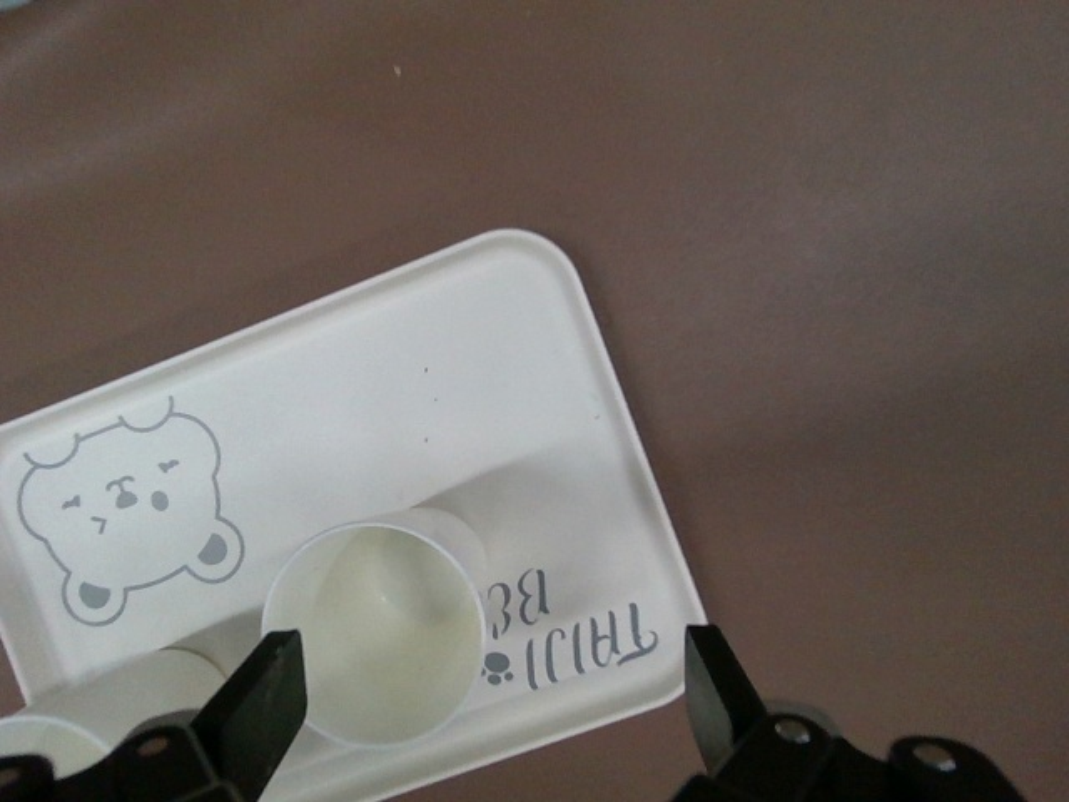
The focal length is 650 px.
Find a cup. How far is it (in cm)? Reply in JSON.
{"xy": [374, 627], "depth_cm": 28.2}
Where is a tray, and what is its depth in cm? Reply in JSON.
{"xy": [418, 385], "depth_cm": 29.5}
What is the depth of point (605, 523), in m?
0.291
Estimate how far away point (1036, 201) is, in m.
0.280
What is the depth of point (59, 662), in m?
0.309
